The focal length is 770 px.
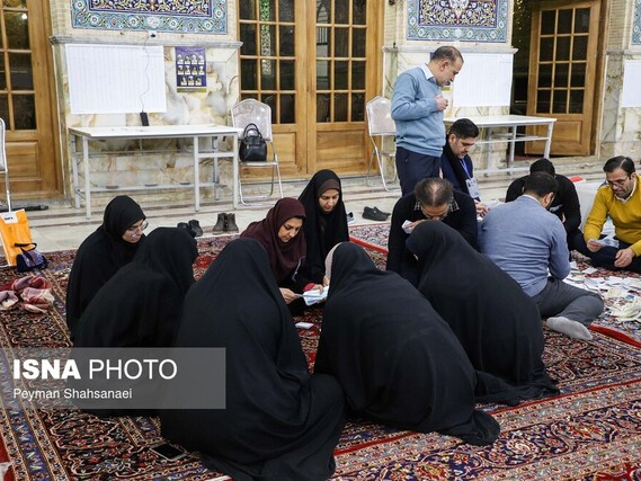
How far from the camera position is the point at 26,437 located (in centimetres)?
244

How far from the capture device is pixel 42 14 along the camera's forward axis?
6.16 meters

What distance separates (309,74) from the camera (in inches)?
285

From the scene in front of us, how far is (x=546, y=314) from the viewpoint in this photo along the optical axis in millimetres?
3519

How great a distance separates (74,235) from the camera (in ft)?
17.4

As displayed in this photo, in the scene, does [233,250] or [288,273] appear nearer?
[233,250]

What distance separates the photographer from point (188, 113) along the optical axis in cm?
655

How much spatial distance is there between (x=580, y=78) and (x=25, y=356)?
301 inches

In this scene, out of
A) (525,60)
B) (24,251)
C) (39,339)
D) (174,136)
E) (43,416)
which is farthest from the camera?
(525,60)

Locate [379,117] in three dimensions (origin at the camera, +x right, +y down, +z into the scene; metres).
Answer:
(0.55, -1.16, 7.28)

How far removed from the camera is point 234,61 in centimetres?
666

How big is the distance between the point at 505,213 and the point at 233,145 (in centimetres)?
327

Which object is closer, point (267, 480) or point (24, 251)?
point (267, 480)

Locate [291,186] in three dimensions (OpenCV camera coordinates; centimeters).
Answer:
(-27, -51, 725)

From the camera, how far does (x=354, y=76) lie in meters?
7.51

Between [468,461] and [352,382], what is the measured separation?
42 centimetres

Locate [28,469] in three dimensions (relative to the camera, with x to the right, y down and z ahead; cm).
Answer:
(-84, 66, 224)

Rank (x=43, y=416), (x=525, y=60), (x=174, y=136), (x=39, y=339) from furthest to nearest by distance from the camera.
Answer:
1. (x=525, y=60)
2. (x=174, y=136)
3. (x=39, y=339)
4. (x=43, y=416)

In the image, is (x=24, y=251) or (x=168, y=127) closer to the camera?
(x=24, y=251)

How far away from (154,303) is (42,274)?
2022mm

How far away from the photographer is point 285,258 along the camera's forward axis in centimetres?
356

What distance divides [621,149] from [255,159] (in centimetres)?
483

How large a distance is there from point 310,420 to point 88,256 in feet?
4.33
